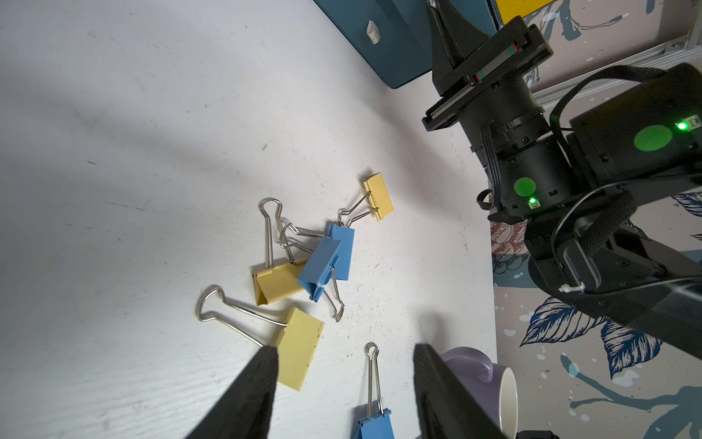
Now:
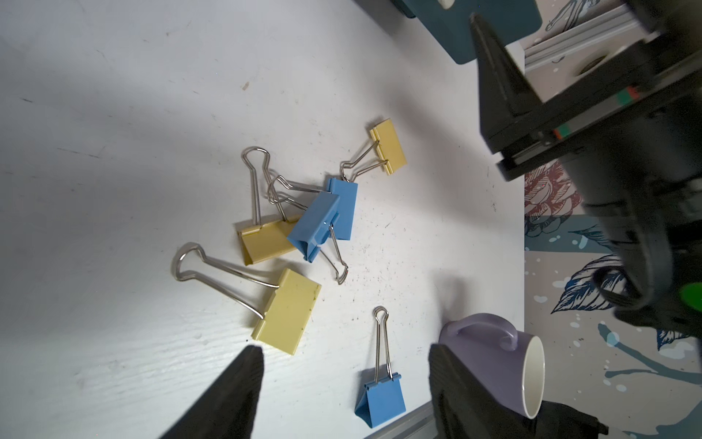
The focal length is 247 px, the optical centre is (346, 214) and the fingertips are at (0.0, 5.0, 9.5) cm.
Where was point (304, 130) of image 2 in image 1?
[309, 182]
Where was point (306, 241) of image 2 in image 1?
[315, 283]
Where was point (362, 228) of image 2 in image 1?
[356, 269]
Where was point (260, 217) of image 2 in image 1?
[273, 260]
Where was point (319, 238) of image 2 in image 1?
[323, 279]
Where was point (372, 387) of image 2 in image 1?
[365, 423]
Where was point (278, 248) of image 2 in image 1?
[288, 288]
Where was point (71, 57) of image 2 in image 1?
[130, 126]
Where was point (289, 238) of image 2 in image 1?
[298, 280]
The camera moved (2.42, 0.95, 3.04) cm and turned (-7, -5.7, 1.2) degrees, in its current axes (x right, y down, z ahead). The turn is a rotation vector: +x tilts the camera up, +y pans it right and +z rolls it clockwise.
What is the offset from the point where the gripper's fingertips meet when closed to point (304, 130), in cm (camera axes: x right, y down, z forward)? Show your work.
Same point in image 1: (309, 182)
Lens distortion: small
Corrected for the turn = (309, 182) rotated by (7, 5.7, -1.2) degrees = (332, 152)
Parallax in x = 332 - 304 = 28 px
Pixels from centre = 332 - 346 = -14 px
Depth = (focal length * move right - pixels from centre * move ahead) / parallax = (247 * 2.42 - (-14) * 3.04) / 28 = (597.74 - (-42.56)) / 28 = 640.3 / 28 = 22.9 cm
Right of the camera: about -3.9 cm
Down from the camera: about -7.3 cm
From the fingertips = (right, down, depth) - fingertips = (-3.9, -7.3, 22.9) - (0.0, 5.0, 9.5) = (-3.9, -12.3, 13.4) cm
Would the fingertips close on that exact spot? no
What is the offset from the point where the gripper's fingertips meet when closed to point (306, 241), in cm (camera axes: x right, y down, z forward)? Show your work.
Same point in image 1: (315, 283)
Lens distortion: small
Corrected for the turn = (315, 283) rotated by (7, 5.7, -1.2) degrees = (341, 251)
Parallax in x = 341 - 306 = 35 px
Pixels from centre = 341 - 346 = -5 px
Depth = (focal length * move right - pixels from centre * move ahead) / parallax = (247 * 2.42 - (-5) * 3.04) / 35 = (597.74 - (-15.2)) / 35 = 612.94 / 35 = 17.5 cm
Right of the camera = (x - centre x) * depth / focal length = (306 - 346) * 17.5 / 247 = -2.8 cm
Down from the camera = (y - centre y) * depth / focal length = (241 - 214) * 17.5 / 247 = 1.9 cm
From the fingertips = (right, down, depth) - fingertips = (-2.8, 1.9, 17.5) - (0.0, 5.0, 9.5) = (-2.8, -3.1, 8.0) cm
Would the fingertips close on that exact spot? no
